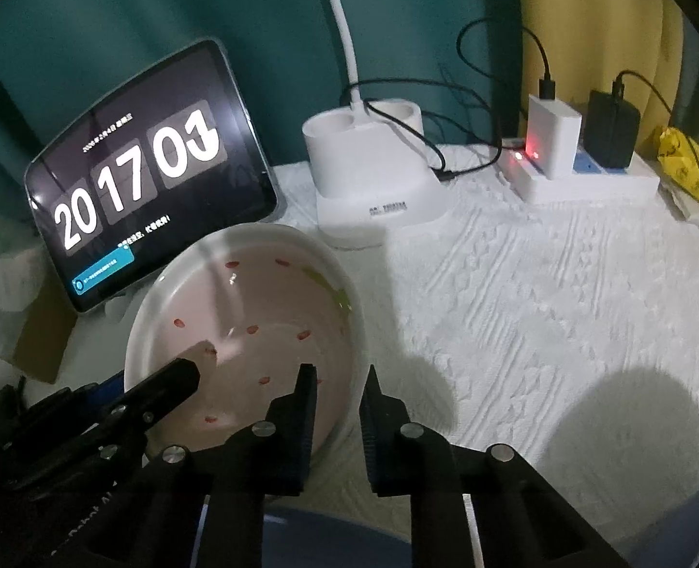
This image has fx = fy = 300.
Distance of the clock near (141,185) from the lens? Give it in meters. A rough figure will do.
~0.20 meters

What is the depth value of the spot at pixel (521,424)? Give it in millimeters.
~120 millimeters

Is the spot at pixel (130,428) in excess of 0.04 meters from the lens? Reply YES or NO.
YES

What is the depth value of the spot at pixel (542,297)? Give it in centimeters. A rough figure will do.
~16 centimeters

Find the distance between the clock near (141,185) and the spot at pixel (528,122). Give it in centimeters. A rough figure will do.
~32 centimeters

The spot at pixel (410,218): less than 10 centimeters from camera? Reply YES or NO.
NO

